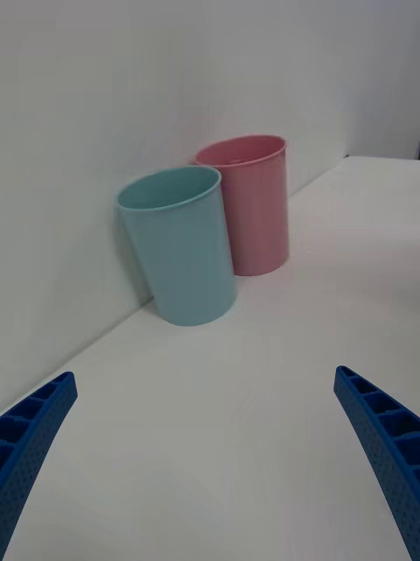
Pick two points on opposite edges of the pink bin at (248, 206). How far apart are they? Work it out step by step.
True size ≈ 26.9 cm
Edges: (239, 137), (243, 276)
Size in the image = √((243 − 239)² + (276 − 137)²) = 139 px
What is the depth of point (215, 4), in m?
0.575
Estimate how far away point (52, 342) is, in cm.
55.2
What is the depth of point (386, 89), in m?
1.105
